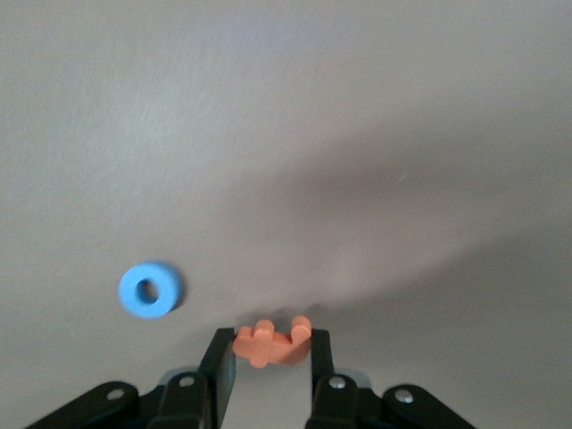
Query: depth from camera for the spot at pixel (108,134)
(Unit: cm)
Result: Roughly 16.9 centimetres.
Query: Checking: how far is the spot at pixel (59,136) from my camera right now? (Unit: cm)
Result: Roughly 17.1 centimetres.
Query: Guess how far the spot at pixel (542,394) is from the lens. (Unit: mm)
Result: Roughly 172 millimetres.
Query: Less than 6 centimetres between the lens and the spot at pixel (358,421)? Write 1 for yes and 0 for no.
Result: 0
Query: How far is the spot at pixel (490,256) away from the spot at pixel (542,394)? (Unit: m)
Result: Roughly 0.071 metres.
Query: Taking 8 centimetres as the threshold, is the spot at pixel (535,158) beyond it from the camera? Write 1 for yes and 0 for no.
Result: 1
